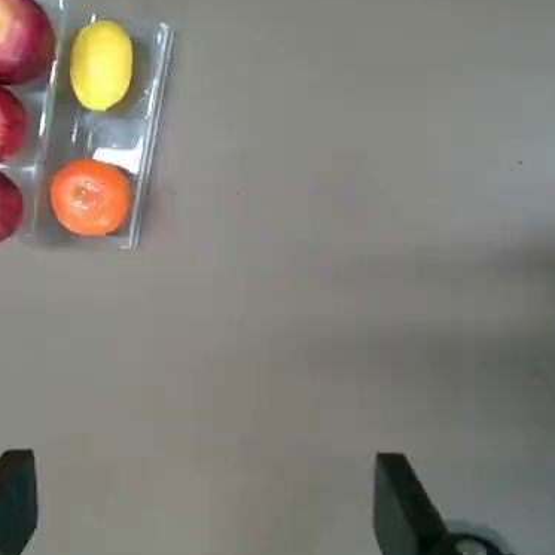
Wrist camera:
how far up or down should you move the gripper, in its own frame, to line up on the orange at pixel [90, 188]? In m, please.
0.082 meters up
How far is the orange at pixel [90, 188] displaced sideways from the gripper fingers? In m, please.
0.139 meters left
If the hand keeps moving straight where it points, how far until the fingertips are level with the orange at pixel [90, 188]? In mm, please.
399 millimeters
